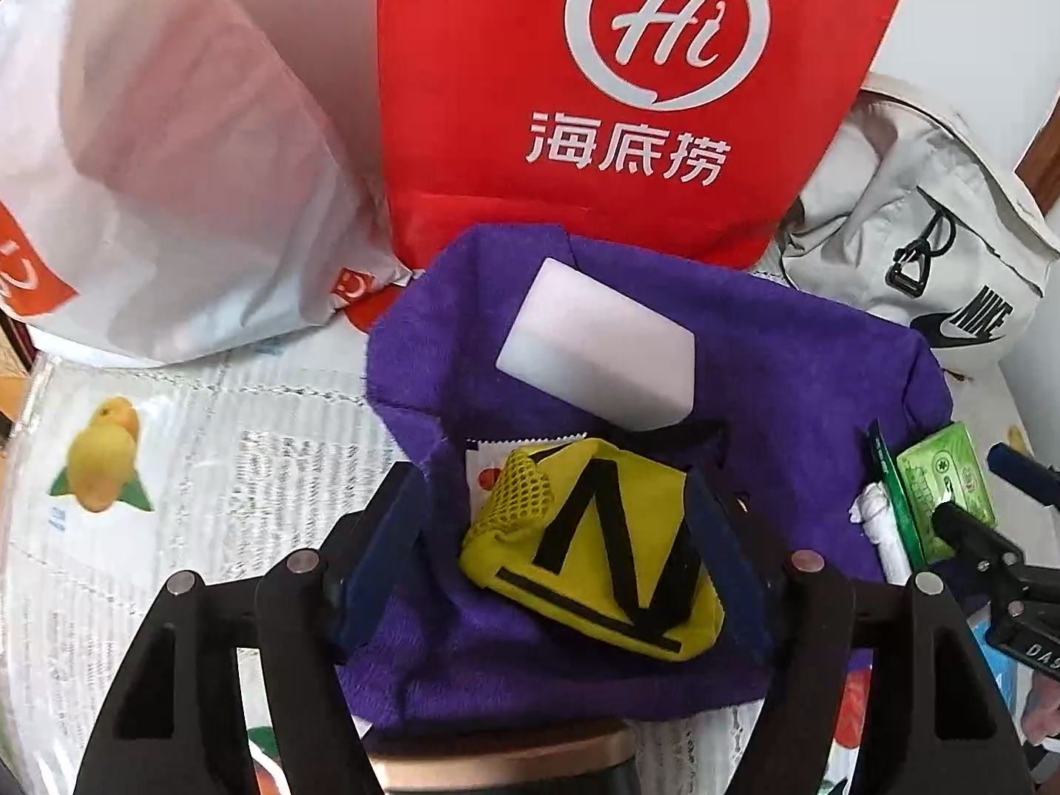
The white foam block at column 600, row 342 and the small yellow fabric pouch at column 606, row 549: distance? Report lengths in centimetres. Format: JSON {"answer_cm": 8.2}
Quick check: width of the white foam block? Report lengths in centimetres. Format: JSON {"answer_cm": 5.4}
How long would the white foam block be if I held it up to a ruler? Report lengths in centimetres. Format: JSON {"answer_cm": 8.2}
